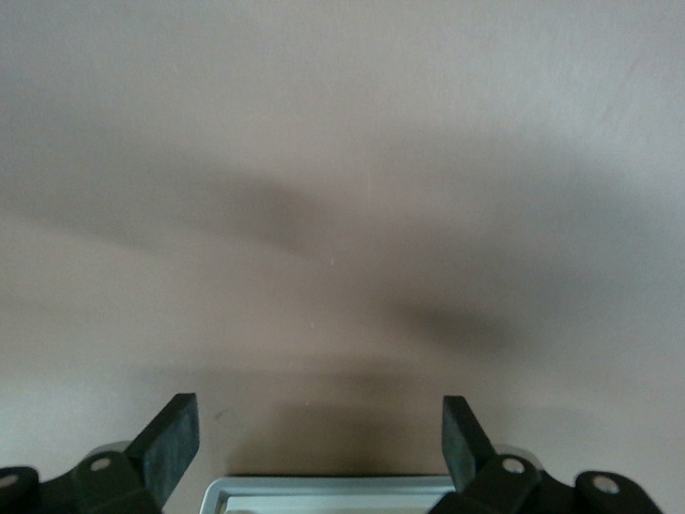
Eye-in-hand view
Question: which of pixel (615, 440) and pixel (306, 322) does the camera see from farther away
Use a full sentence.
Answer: From the camera's viewpoint, the farther of pixel (615, 440) and pixel (306, 322) is pixel (615, 440).

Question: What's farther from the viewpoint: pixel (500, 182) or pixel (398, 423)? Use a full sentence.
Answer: Comparing pixel (398, 423) and pixel (500, 182), the more distant object is pixel (398, 423).

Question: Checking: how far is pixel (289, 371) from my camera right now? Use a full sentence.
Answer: The z-distance from the camera to pixel (289, 371) is 339mm.

